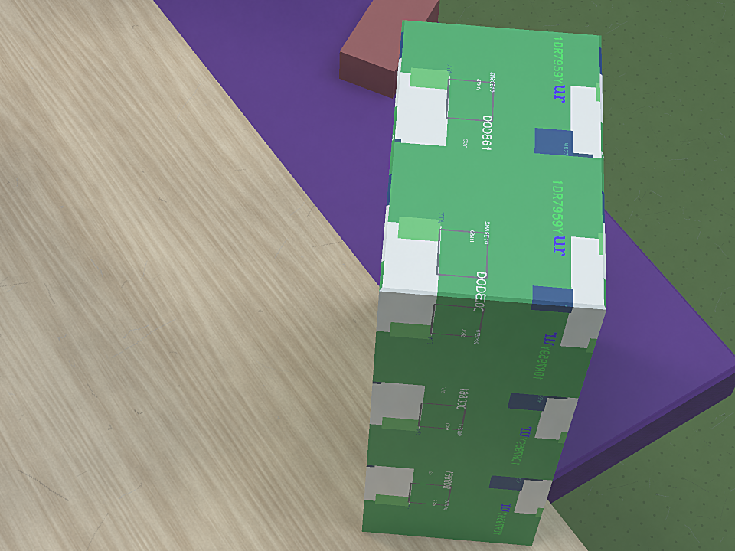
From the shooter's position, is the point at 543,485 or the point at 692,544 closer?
the point at 543,485

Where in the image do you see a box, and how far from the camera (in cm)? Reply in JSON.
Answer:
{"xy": [485, 278], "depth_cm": 39.4}

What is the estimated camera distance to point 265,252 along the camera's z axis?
23.29 inches

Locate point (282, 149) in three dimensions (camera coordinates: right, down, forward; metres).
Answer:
(-0.037, -0.054, 0.625)

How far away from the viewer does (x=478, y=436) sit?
1.498 ft

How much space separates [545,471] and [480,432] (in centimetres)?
3.3

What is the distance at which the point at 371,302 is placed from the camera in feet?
1.90

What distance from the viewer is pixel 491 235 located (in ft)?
1.32

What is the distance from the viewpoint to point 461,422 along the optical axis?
44.9 cm

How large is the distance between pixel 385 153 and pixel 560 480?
165 millimetres

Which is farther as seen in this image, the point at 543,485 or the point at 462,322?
the point at 543,485

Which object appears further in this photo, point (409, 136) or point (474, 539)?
point (474, 539)

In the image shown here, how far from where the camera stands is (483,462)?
1.546 feet

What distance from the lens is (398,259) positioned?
1.302 feet

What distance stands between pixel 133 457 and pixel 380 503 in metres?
0.10

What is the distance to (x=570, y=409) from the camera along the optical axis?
43.8 centimetres

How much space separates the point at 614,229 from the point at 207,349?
178 mm

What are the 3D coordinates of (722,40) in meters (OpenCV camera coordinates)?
(0.435, -0.289, 1.777)
